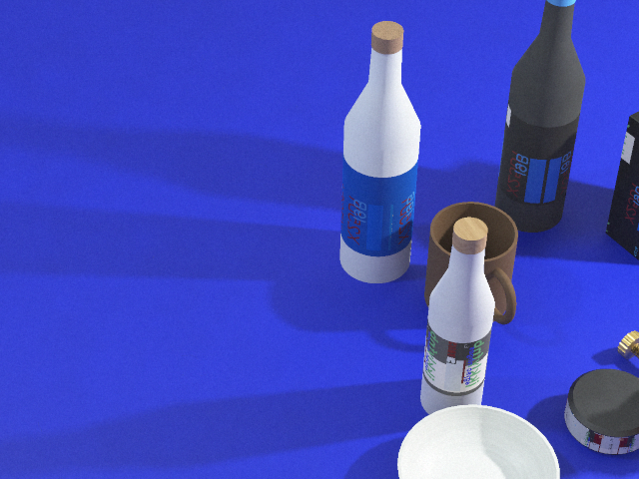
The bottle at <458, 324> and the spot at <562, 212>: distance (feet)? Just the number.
1.2
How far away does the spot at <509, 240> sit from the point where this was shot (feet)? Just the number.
5.0
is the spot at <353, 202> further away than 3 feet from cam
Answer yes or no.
yes
